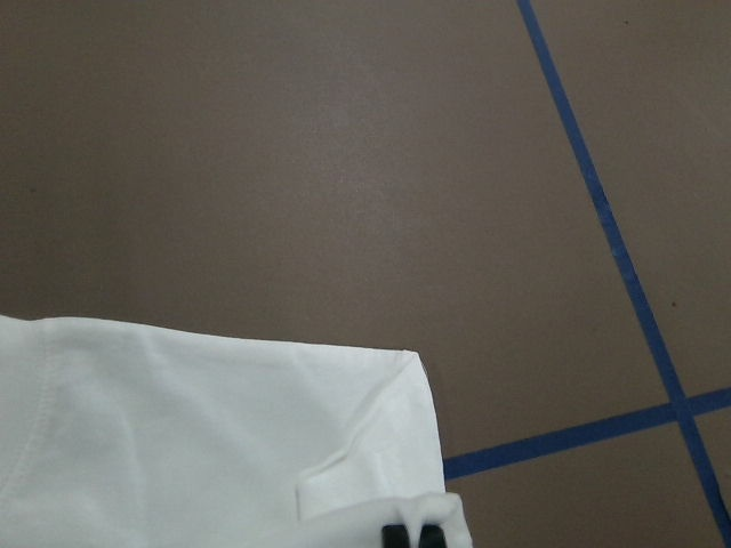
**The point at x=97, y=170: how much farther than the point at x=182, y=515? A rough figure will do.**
The point at x=97, y=170 sits 5 cm further back.

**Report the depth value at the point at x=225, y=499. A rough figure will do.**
It's 24 cm away.

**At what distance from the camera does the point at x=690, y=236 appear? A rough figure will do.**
Its depth is about 33 cm.

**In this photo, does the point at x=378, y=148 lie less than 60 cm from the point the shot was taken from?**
yep

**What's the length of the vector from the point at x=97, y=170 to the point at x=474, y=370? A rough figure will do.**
They're about 23 cm apart.

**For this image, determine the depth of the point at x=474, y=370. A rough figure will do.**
Around 28 cm.

